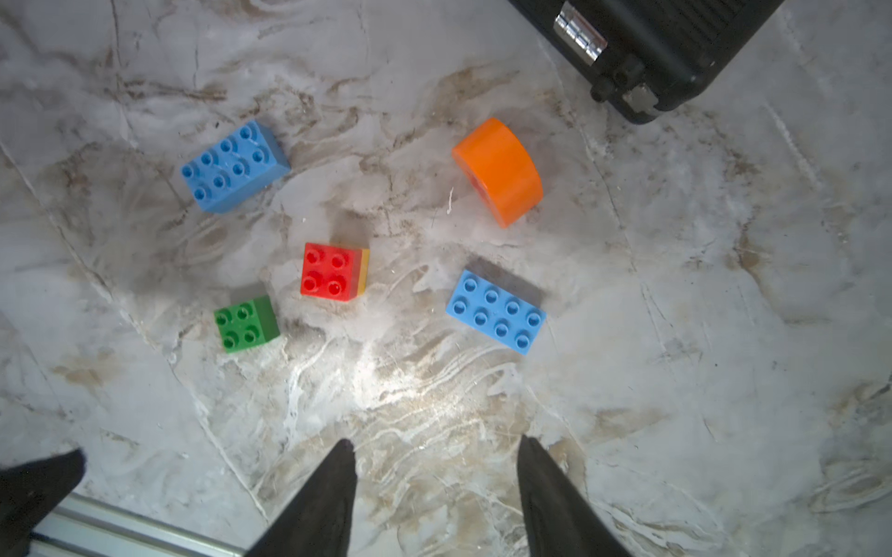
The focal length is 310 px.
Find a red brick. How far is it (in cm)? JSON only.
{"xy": [331, 270], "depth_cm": 20.0}
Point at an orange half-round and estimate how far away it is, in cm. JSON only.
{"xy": [499, 170], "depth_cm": 19.0}
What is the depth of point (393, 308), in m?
0.239
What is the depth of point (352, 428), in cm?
25.0
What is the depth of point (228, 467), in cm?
25.8
